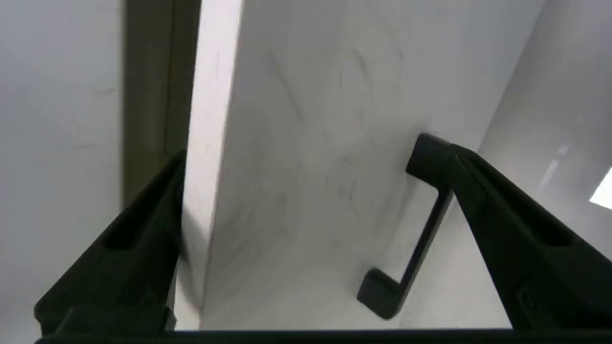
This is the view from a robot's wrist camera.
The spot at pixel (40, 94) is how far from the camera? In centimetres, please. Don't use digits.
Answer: Ten centimetres
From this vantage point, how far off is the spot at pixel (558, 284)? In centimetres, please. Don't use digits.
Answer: Seven centimetres
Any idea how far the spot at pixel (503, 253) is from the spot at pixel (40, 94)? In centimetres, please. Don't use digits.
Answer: Sixteen centimetres
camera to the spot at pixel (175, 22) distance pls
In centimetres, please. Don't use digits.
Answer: Twelve centimetres
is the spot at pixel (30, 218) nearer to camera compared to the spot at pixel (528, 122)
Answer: Yes
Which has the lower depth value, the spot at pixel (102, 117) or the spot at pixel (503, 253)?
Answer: The spot at pixel (503, 253)
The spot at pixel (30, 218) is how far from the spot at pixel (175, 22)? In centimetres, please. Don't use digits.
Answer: Nine centimetres
